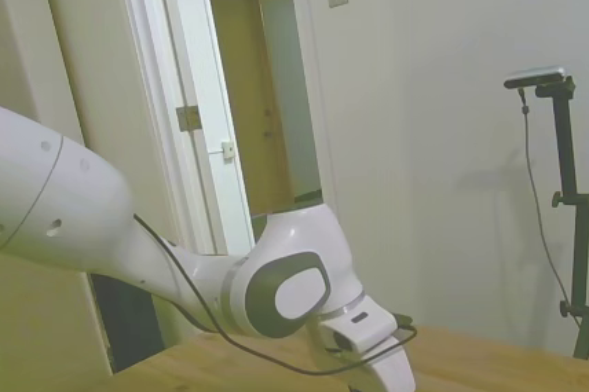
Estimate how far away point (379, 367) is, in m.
0.622
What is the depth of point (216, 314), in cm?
61.2
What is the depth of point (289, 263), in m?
0.590
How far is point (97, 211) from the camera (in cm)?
44.6
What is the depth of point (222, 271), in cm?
61.9
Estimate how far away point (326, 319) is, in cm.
65.3
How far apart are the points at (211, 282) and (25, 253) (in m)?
0.213
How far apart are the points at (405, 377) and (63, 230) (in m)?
0.394
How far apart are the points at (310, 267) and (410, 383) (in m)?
0.185
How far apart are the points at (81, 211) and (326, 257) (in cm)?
27.6
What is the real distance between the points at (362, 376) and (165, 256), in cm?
27.5
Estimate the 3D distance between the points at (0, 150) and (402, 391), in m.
0.463
